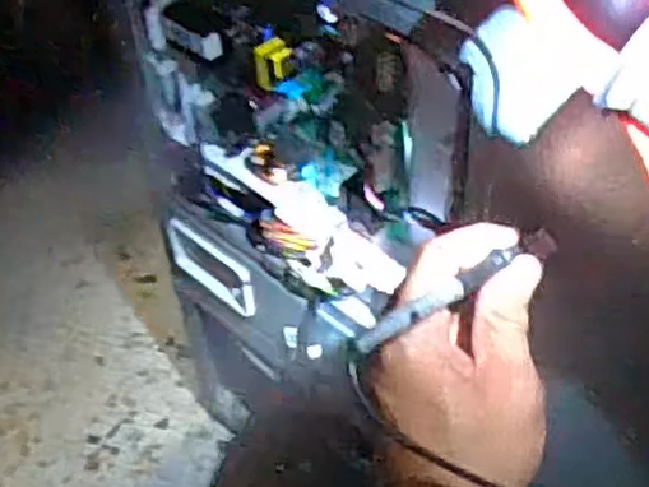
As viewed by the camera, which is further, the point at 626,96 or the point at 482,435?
the point at 482,435

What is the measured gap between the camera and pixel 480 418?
36.8cm

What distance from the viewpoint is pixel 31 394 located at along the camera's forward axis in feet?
3.395

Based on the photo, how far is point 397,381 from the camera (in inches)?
14.85

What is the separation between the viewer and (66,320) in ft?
3.643

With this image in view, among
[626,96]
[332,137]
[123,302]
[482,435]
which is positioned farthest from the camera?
[123,302]

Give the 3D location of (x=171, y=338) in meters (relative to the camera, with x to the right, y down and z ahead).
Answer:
(-0.177, 0.110, 1.064)

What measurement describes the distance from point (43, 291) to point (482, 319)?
33.29 inches

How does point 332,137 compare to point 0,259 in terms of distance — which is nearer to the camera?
point 332,137

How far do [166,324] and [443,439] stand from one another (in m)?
0.746

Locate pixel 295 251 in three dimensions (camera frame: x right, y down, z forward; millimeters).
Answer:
(-20, 5, 613)

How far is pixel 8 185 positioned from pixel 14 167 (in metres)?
0.025

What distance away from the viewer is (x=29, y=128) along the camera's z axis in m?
1.203

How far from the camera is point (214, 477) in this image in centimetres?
93.0

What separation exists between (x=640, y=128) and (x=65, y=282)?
0.959m

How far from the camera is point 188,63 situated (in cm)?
63.0

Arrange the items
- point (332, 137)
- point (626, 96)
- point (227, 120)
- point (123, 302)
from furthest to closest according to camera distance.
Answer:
point (123, 302) → point (227, 120) → point (332, 137) → point (626, 96)

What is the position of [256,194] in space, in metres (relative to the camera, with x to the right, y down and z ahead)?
(-0.046, -0.034, 0.625)

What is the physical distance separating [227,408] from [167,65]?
1.480 ft

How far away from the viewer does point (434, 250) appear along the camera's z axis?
1.297 feet

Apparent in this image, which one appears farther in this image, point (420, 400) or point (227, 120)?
point (227, 120)

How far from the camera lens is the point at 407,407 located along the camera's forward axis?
1.227 feet

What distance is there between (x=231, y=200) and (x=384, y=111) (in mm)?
180
